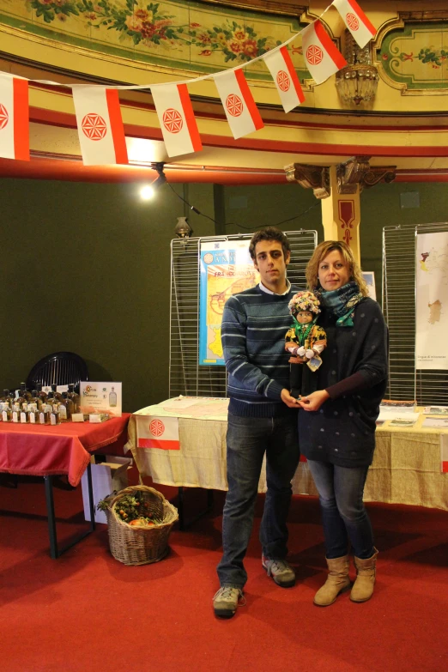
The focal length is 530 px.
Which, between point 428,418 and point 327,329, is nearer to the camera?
point 327,329

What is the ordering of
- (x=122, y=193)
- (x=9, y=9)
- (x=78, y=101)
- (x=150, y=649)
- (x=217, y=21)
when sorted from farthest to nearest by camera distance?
1. (x=122, y=193)
2. (x=217, y=21)
3. (x=9, y=9)
4. (x=78, y=101)
5. (x=150, y=649)

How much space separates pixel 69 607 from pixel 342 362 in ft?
5.27

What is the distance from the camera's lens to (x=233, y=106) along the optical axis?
9.71 ft

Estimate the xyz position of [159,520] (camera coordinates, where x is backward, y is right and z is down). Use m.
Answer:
(-2.90, -0.35, 1.00)

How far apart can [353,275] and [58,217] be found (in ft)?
11.8

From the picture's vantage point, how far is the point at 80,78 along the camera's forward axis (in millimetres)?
3346

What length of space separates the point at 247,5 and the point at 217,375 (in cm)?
313

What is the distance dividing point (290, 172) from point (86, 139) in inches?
83.3

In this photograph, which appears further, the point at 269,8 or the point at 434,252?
the point at 269,8

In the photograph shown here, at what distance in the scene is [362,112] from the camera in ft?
13.0

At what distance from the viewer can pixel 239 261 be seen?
3.39 m

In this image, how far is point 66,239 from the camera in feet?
16.6

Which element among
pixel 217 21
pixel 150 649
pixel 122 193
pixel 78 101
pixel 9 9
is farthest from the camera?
pixel 122 193

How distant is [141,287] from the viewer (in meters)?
5.19

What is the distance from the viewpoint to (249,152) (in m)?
3.96

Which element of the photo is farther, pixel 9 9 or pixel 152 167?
pixel 152 167

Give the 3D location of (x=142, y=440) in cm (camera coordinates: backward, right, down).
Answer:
(-306, -47, 60)

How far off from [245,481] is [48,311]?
339 centimetres

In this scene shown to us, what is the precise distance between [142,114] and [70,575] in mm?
2867

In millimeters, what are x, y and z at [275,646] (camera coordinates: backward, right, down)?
(-2031, 198, 1184)

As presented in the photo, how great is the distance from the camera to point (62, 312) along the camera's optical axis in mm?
5109

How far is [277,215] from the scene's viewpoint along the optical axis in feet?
17.6
